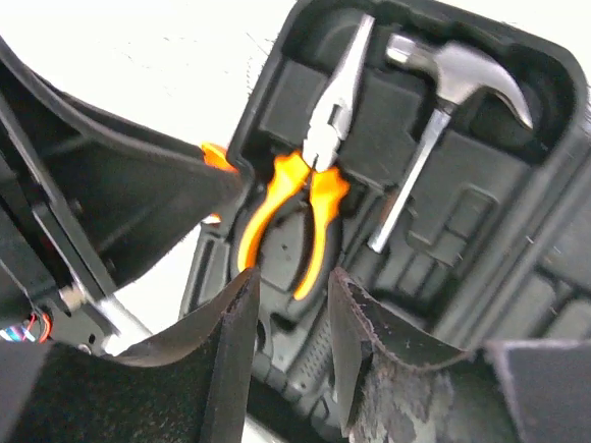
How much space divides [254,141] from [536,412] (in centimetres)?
20.4

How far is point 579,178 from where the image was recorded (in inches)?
6.97

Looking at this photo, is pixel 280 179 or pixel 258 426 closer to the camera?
pixel 280 179

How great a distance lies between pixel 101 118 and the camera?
0.177m

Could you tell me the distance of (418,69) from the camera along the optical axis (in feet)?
0.617

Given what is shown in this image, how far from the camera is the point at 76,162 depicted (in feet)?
0.456

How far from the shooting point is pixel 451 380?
39 mm

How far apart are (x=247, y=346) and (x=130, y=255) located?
87 millimetres

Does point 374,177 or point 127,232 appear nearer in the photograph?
point 127,232

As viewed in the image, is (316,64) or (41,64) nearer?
(316,64)

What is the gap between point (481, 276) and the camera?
0.610 ft

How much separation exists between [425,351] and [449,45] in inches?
6.14

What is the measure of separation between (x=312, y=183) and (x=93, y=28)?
20.8 centimetres

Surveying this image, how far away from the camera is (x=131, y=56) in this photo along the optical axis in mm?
276

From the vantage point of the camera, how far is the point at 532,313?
18.6 centimetres

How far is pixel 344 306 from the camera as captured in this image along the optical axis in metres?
0.104

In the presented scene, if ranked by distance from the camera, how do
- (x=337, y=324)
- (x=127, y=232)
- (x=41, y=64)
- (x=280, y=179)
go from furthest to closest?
1. (x=41, y=64)
2. (x=280, y=179)
3. (x=127, y=232)
4. (x=337, y=324)

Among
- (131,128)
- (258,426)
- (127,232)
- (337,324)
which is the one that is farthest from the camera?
(258,426)

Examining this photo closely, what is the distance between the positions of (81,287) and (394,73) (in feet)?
0.548

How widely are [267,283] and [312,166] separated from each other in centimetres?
8.1

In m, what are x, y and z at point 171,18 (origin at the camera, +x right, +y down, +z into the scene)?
(-0.080, -0.132, 0.259)

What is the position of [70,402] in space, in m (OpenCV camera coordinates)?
(-0.018, 0.015, 0.031)

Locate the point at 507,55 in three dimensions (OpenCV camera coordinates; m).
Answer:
(0.091, -0.071, 0.170)
